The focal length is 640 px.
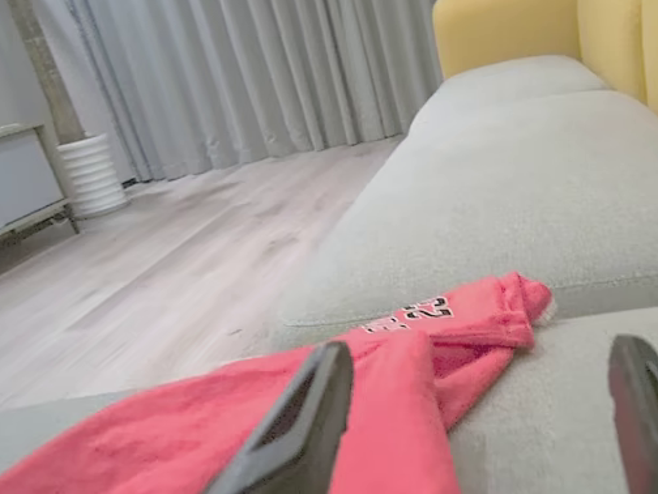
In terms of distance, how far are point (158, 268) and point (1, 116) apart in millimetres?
1547

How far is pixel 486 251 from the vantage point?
0.64m

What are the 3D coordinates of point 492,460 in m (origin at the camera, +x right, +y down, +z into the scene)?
(0.076, 0.101, 0.291)

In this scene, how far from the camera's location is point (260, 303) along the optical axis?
1.70 metres

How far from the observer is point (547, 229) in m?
0.64

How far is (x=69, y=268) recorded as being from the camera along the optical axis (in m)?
2.57

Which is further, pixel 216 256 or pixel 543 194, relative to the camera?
pixel 216 256

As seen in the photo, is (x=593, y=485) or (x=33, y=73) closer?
(x=593, y=485)

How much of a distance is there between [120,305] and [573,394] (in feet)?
5.99

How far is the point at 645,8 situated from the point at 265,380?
1.38 metres

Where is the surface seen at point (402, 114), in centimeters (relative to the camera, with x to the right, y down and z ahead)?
(41.5, -73.3, 365.2)

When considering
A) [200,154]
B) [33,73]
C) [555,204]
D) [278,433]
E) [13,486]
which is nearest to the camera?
[278,433]

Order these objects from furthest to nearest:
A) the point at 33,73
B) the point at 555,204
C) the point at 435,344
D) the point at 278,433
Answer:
the point at 33,73 → the point at 555,204 → the point at 435,344 → the point at 278,433

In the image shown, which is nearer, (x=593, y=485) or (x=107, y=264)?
(x=593, y=485)

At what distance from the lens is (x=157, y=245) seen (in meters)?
2.60

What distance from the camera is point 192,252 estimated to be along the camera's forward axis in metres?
2.36

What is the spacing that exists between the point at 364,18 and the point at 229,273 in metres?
2.07

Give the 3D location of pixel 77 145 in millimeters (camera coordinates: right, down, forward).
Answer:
(-1115, -449, 3300)

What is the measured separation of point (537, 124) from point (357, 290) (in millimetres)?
628

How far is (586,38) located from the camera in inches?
86.77

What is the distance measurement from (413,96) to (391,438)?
3.50 m

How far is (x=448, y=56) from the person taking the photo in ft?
8.91

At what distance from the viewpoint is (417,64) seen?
139.95 inches
